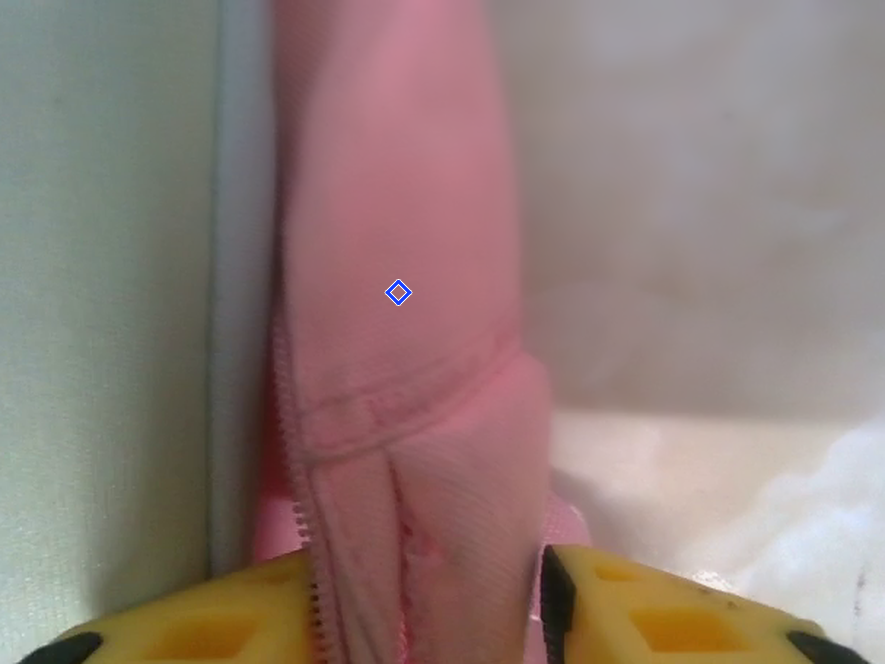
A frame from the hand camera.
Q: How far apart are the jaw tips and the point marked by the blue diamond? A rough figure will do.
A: Approximately 48 millimeters.
